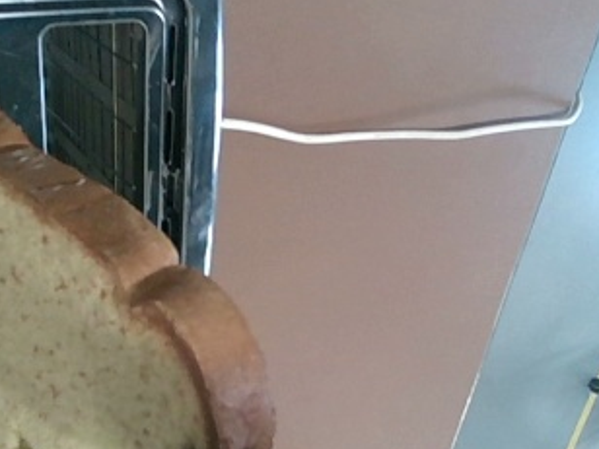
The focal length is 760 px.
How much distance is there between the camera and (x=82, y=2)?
9.31 inches

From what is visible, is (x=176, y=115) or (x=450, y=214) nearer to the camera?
(x=176, y=115)

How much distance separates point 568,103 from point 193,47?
0.552 meters

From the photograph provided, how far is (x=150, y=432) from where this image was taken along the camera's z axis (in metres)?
0.162

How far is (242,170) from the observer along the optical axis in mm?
542

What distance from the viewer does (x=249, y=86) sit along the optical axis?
1.690 feet

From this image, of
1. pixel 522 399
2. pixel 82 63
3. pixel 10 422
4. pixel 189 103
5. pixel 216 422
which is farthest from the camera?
pixel 522 399

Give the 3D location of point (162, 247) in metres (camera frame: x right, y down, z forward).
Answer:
(-0.031, 0.005, 0.167)

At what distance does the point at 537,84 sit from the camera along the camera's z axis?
69.2 centimetres

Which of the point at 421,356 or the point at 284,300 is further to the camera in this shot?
the point at 421,356

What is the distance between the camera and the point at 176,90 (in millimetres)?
273

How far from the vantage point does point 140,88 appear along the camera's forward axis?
27.3 centimetres

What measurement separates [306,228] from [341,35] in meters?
0.154

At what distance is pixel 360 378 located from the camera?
73.8cm

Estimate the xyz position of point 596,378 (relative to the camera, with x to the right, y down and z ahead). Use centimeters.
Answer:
(111.0, 57.7, 285.8)

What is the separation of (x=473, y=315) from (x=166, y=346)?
692mm

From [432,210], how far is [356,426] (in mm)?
242
